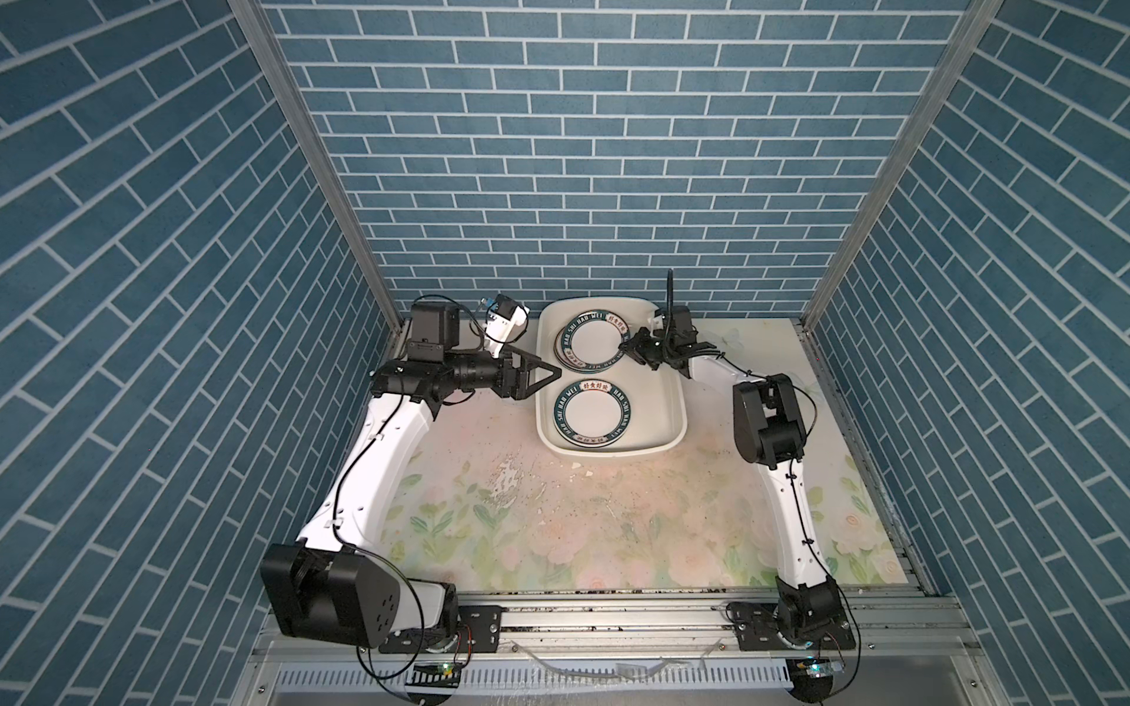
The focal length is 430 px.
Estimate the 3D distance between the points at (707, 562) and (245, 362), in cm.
88.8
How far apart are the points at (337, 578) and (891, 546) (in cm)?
95.9
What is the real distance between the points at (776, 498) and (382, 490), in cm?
55.8
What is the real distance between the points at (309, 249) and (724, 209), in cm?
90.5
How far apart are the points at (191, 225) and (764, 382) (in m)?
0.89
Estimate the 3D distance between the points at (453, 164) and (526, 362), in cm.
54.9
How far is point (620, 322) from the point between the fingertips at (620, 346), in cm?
6.9
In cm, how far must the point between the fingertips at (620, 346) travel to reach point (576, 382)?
14.9
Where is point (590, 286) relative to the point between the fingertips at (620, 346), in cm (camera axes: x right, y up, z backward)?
-7.5, 16.5, -6.8
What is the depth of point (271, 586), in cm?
39.8
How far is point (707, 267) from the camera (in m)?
1.14
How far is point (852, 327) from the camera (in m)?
1.09
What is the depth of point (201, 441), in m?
0.63
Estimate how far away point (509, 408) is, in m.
1.05
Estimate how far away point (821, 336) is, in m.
1.23
